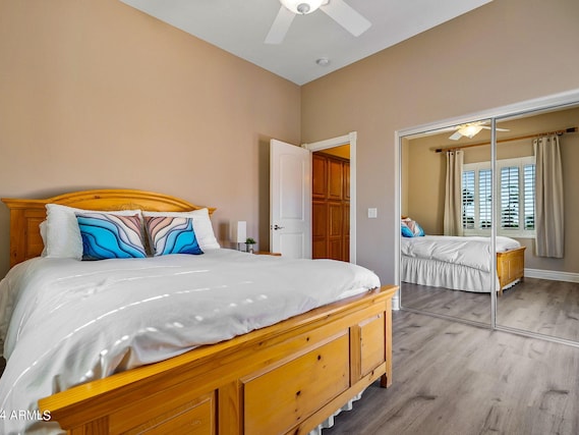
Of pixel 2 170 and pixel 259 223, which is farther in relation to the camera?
pixel 259 223

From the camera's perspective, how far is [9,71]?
2436 mm

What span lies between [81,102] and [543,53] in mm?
3931

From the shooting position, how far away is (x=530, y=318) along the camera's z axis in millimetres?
2700

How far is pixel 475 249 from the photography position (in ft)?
10.0

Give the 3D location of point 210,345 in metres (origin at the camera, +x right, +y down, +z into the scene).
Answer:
(-0.26, 0.42, 1.02)

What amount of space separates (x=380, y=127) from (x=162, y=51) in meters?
2.49

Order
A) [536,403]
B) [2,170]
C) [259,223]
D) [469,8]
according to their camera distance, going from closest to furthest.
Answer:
[536,403], [2,170], [469,8], [259,223]

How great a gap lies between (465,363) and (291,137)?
3421mm

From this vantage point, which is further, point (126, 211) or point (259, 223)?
point (259, 223)

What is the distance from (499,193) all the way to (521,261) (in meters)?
0.66

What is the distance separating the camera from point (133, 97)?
3.02 metres

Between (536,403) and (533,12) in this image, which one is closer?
(536,403)

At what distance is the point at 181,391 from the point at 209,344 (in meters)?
0.15

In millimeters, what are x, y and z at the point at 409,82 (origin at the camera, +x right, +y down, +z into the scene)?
(1333, -1498, 3352)

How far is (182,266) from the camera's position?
1761 millimetres

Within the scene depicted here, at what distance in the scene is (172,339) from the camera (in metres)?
0.93

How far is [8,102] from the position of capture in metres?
2.43

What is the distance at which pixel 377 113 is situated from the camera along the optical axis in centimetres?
364

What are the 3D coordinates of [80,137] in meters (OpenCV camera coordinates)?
(-1.79, -0.69, 2.74)

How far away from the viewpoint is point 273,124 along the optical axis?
422 cm

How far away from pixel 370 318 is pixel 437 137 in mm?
2420

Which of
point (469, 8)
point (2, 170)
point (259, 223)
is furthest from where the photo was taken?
point (259, 223)
